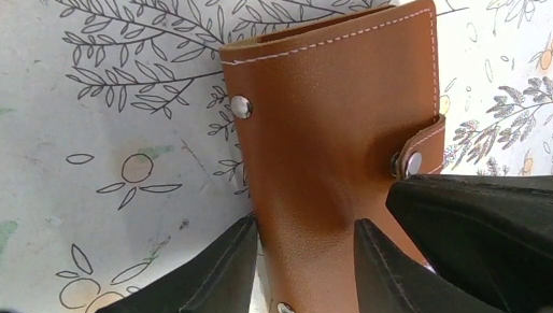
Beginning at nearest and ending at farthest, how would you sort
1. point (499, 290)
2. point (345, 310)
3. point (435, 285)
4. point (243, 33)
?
point (435, 285) < point (499, 290) < point (243, 33) < point (345, 310)

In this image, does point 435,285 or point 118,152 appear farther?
point 118,152

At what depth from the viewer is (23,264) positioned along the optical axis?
0.116 m

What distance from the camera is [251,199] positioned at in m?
0.146

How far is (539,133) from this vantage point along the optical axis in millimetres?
256

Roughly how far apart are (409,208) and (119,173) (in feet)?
0.269

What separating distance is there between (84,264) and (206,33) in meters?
0.069

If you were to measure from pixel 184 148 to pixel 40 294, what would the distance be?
0.169 feet

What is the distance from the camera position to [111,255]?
0.420 ft

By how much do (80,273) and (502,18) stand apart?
0.200m

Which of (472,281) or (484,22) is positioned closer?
(472,281)

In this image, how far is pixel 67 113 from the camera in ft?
0.371

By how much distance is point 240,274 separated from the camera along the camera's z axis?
0.383 ft

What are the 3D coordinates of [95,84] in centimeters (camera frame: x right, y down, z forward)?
(-4.3, -1.7, 11.5)

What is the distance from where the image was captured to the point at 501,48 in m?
0.212

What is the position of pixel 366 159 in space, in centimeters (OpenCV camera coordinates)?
(2.9, 0.1, 14.9)

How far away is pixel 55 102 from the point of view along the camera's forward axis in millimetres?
111

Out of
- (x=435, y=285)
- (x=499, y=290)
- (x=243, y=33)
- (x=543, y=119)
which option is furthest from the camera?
(x=543, y=119)

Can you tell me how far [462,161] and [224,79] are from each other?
13.5cm

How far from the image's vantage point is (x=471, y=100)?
8.18 inches

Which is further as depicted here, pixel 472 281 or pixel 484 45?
pixel 484 45

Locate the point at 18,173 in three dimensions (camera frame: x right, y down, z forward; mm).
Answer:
(-59, 4, 110)

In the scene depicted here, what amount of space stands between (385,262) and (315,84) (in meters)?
0.055
